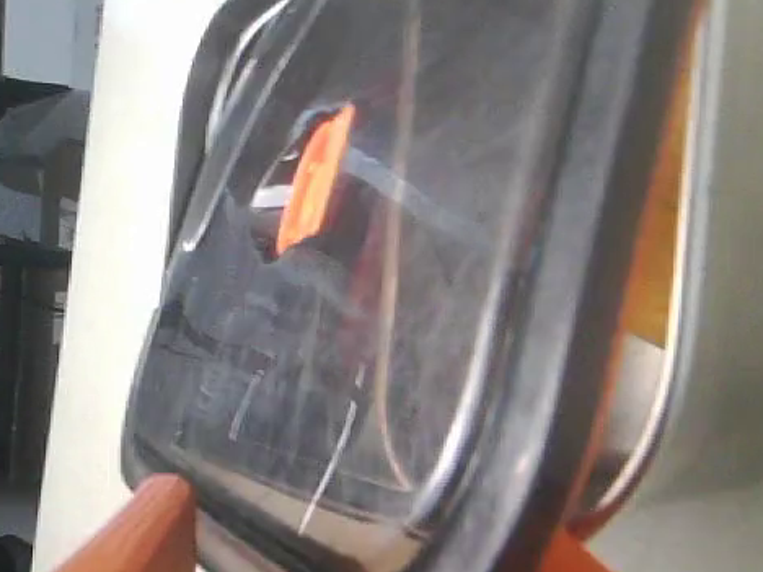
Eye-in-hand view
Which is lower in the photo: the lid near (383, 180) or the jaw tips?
The jaw tips are lower in the photo.
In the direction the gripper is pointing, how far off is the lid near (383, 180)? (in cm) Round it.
4 centimeters.
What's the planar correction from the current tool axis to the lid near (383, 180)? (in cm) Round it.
Right by 1 centimeter and up by 5 centimeters.
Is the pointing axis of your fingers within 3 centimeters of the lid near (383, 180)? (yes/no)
No.
